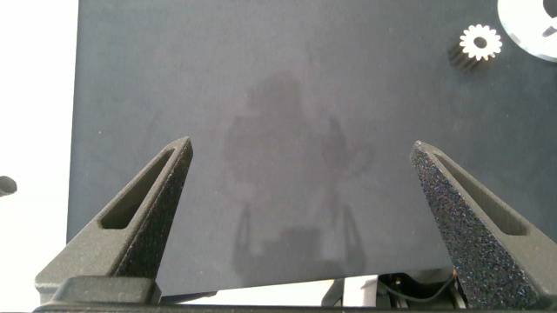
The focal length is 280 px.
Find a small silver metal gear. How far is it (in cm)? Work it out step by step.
Location: (476, 48)
Endpoints: (466, 30), (481, 61)
Span in the image = √((481 - 466)² + (61 - 30)²) = 34 px
Real span ≈ 3.9 cm
Distance = focal length × real span / span in the image = 280 × 3.9 / 34 = 32.1 cm
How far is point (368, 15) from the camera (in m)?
0.347
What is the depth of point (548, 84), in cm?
31.7
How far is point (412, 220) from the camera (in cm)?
29.8
